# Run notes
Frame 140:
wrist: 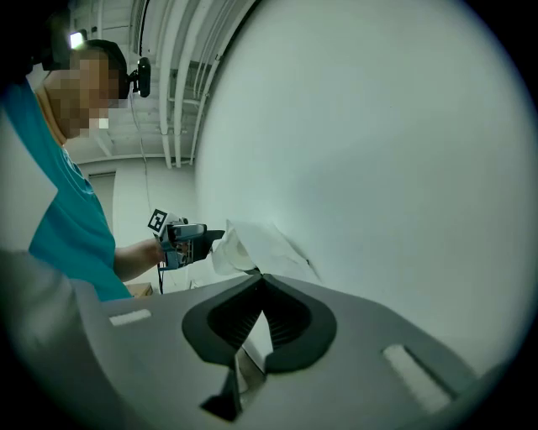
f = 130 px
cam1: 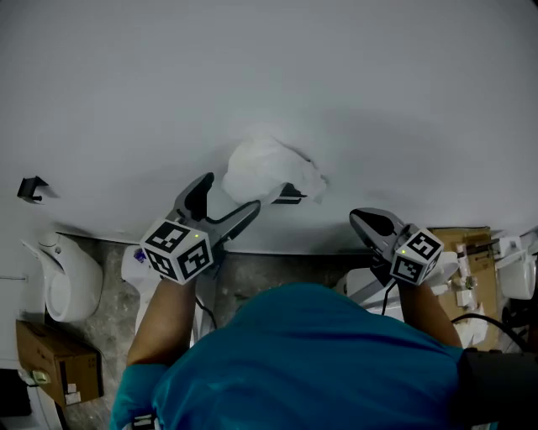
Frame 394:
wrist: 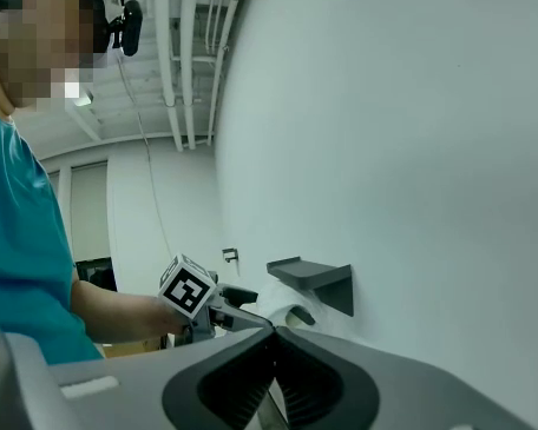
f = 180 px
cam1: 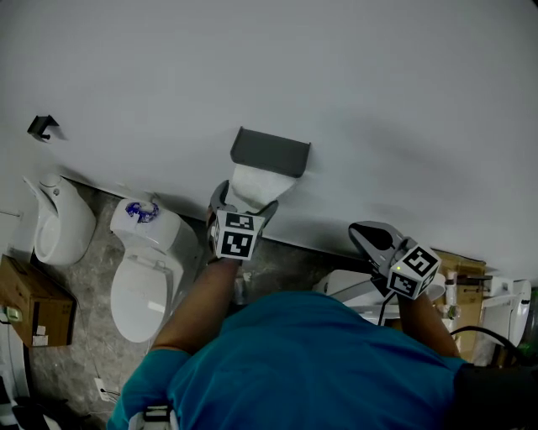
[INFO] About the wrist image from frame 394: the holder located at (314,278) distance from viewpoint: 23 centimetres
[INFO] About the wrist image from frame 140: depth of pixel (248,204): 43 centimetres
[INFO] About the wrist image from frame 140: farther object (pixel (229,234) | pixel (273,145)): pixel (273,145)
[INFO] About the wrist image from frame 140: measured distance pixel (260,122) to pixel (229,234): 32 centimetres
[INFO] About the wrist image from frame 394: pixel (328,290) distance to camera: 31 centimetres
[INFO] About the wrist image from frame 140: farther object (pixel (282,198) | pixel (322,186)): pixel (282,198)
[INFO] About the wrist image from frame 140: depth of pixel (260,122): 33 centimetres
